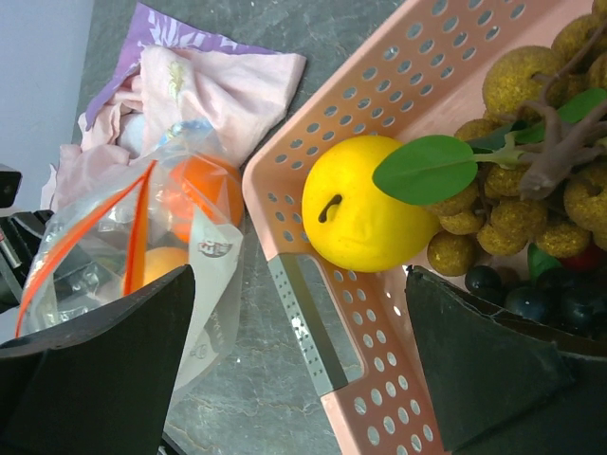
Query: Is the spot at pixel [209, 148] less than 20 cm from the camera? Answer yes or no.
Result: no
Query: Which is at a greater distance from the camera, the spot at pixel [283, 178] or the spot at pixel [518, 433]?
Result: the spot at pixel [283, 178]
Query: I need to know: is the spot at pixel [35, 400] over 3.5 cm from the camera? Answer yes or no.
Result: yes
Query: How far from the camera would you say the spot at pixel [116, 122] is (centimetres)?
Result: ~49.7 cm
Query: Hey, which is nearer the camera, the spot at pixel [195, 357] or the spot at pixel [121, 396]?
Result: the spot at pixel [121, 396]
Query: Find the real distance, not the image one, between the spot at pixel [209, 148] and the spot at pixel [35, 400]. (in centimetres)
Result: ~31.3 cm
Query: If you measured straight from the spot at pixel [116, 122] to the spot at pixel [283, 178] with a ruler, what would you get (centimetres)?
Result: ~36.1 cm
